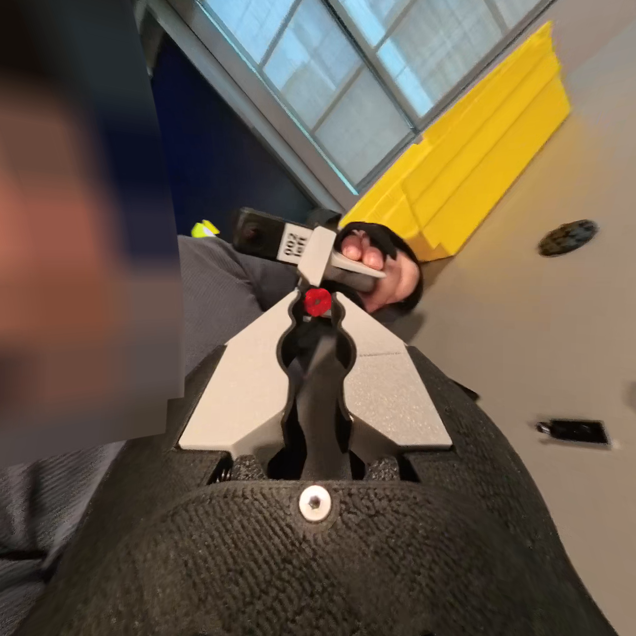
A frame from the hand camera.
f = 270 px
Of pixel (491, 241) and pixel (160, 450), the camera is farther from pixel (491, 241).
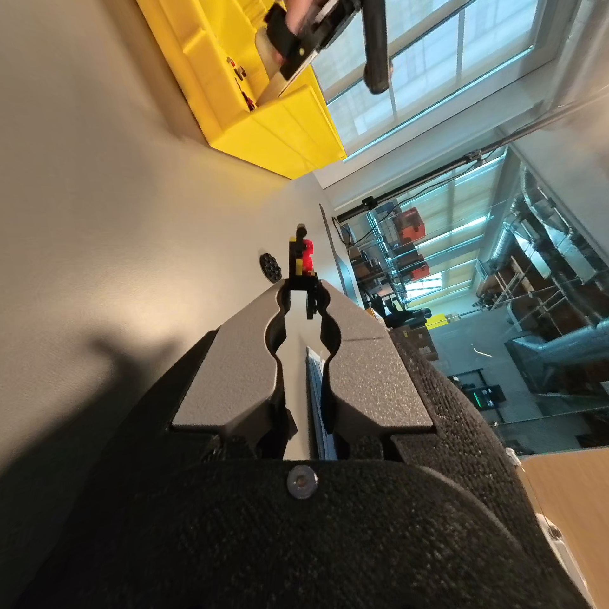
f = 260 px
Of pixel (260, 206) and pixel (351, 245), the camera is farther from pixel (351, 245).
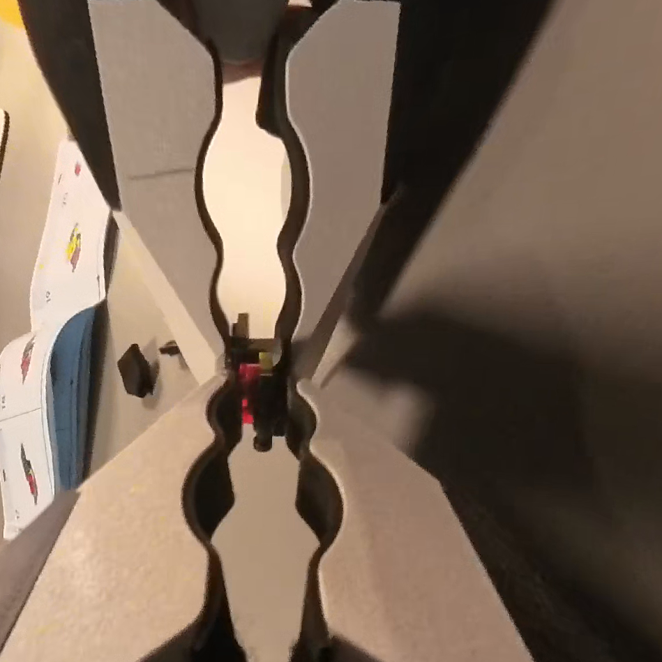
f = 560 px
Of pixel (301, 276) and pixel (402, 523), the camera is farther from pixel (301, 276).
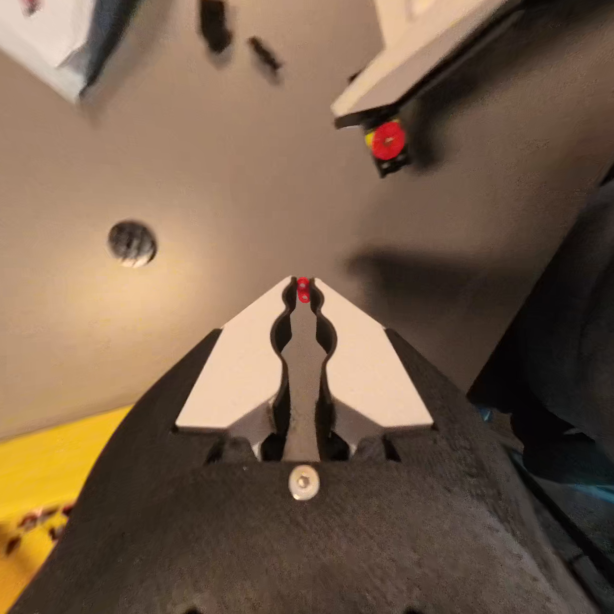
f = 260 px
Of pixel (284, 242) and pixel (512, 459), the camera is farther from pixel (512, 459).
